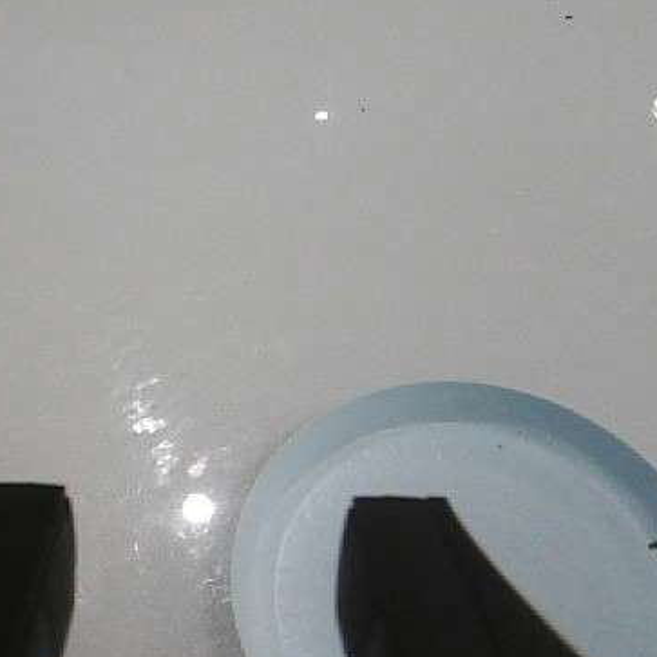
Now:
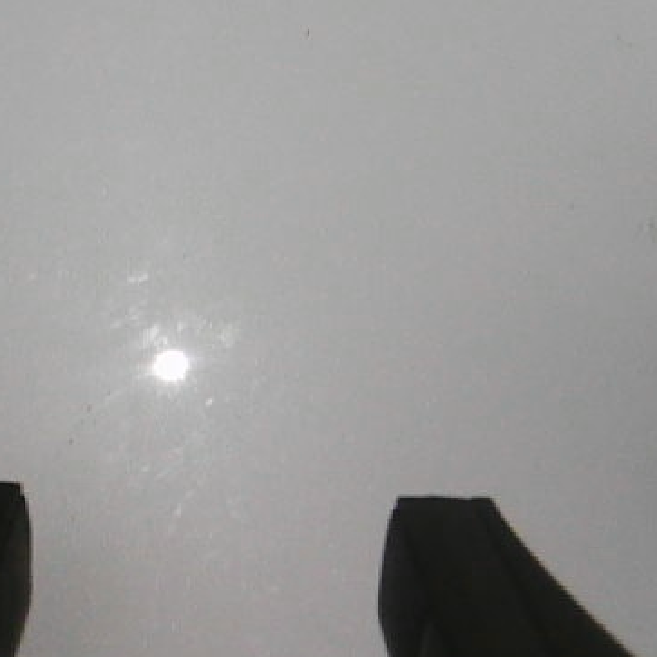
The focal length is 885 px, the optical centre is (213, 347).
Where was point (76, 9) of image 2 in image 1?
[158, 93]
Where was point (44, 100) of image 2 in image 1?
[125, 161]
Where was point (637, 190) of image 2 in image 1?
out of view
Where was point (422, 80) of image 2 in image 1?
[464, 154]
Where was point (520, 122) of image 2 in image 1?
[553, 188]
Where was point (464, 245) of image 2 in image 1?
[503, 284]
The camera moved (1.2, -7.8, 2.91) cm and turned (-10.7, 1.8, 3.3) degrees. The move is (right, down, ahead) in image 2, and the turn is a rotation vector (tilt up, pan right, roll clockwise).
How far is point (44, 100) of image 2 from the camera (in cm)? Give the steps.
Same point in image 1: (125, 161)
Lens distortion: small
Corrected for the turn = (125, 161) rotated by (10.7, -1.8, -3.3) degrees = (74, -15)
Shift in y = -15 - 100 = -115 px
Pixels from centre = -15 - 347 = -362 px
Depth = (focal length * move down - pixels from centre * move ahead) / shift = (885 * (-7.8) - (-362) * 2.91) / (-115) = (-6903 - (-1053.42)) / (-115) = -5849.58 / (-115) = 50.9 cm
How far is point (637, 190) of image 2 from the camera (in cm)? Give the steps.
Same point in image 1: out of view, so can't triangulate
Estimated depth: about 42.5 cm
